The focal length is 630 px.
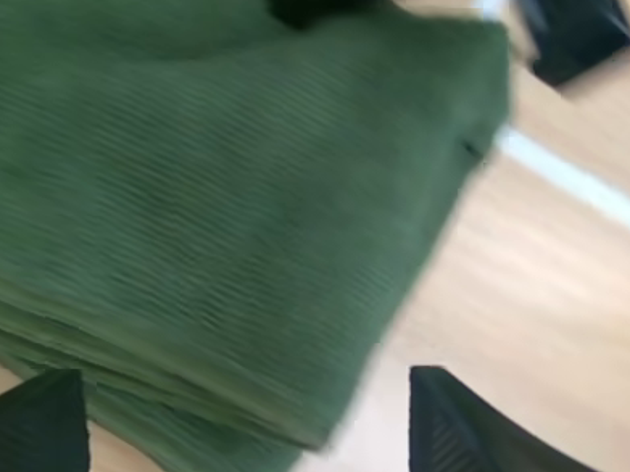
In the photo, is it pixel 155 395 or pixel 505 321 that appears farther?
pixel 505 321

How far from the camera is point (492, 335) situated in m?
0.23

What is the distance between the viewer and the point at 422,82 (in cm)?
19.9

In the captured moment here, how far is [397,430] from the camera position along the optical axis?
0.21m

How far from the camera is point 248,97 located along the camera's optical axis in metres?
0.18

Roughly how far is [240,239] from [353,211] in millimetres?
34

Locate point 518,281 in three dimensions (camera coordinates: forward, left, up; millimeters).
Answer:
(242, -79, -17)

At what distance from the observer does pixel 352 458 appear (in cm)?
20.6

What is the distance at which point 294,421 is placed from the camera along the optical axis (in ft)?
0.54

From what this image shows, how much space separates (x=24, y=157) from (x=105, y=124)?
2.2 cm

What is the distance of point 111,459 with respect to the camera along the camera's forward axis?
0.593ft

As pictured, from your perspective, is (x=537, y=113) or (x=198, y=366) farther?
(x=537, y=113)

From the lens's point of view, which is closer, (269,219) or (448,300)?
(269,219)

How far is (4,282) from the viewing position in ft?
0.50

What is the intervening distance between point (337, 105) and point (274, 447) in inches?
4.04

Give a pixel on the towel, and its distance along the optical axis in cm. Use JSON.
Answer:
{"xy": [110, 145], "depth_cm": 16.7}

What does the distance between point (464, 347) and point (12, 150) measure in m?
0.16

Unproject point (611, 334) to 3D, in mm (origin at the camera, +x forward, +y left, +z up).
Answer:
(254, -121, -40)
